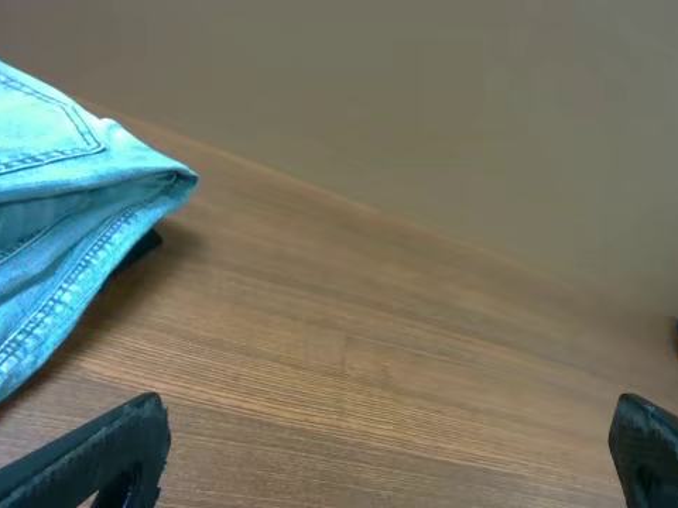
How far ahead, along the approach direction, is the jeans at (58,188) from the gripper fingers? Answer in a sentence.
Along where the gripper points, the separation between its tips and the jeans at (58,188) is 18.2 cm.
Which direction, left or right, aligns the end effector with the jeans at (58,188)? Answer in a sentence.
With respect to the fingers, the jeans at (58,188) is located on the left.
